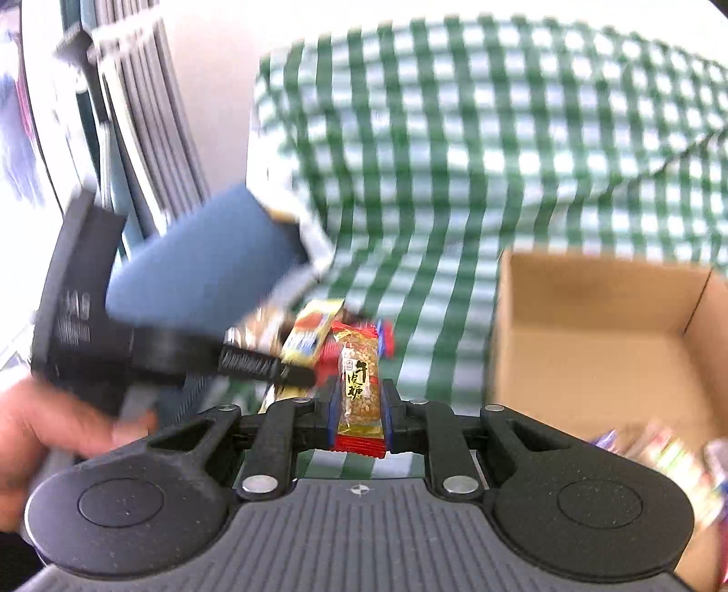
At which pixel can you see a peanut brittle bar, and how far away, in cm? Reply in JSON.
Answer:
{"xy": [359, 387], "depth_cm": 13.3}

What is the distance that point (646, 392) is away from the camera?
25.2 centimetres

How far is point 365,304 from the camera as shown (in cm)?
49.1

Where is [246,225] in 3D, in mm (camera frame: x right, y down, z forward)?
(-167, -117, 474)

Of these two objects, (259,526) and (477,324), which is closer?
(259,526)

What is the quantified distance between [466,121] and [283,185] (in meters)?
0.325

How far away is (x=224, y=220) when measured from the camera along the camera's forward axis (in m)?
0.465

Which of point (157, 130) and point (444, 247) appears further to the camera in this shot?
point (157, 130)

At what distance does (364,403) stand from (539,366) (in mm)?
271

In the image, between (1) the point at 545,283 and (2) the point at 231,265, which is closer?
(1) the point at 545,283

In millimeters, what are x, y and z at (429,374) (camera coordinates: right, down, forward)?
(80, 79, 381)

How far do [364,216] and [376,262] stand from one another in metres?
0.097

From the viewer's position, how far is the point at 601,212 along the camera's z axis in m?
0.459

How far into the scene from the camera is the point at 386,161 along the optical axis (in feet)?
1.737

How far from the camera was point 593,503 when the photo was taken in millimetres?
42

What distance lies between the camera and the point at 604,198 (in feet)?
1.457

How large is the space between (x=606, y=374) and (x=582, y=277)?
0.355 feet

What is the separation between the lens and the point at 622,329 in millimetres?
318
